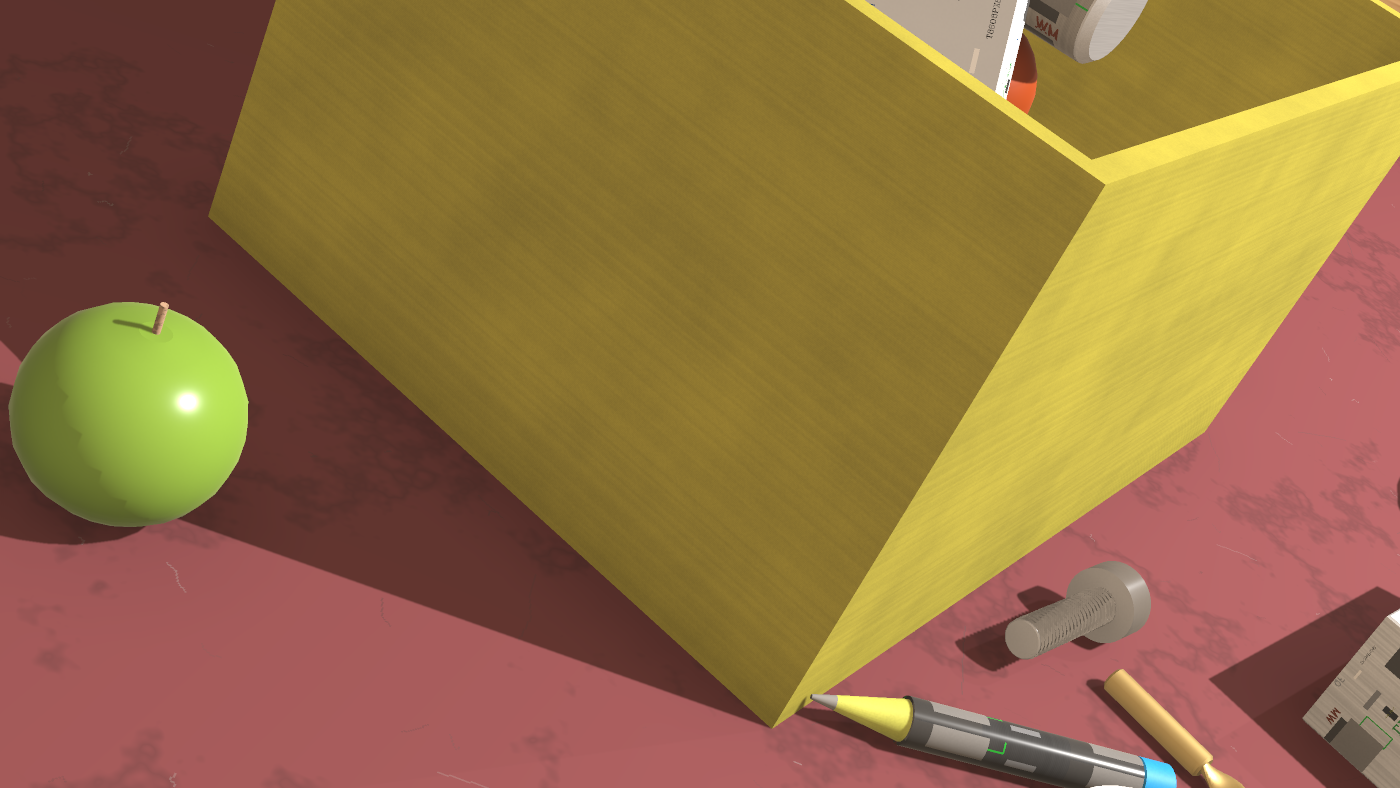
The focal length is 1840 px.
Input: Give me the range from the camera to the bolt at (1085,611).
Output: 70.8 cm.
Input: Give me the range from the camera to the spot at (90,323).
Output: 53.9 cm.
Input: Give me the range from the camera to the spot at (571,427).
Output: 63.3 cm.
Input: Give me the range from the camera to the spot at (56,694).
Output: 50.3 cm.
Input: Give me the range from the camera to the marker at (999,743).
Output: 63.2 cm.
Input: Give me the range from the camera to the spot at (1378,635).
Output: 72.3 cm.
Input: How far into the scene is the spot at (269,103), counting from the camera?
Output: 68.3 cm.
